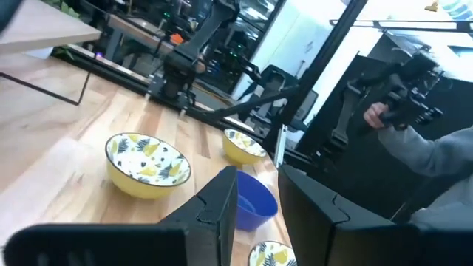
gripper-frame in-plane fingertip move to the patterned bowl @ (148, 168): 15.7 cm left, 12.9 cm down
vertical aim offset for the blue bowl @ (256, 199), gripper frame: 22.3 cm down
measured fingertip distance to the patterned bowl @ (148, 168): 32.3 cm
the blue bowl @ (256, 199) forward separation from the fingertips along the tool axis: 30.4 cm
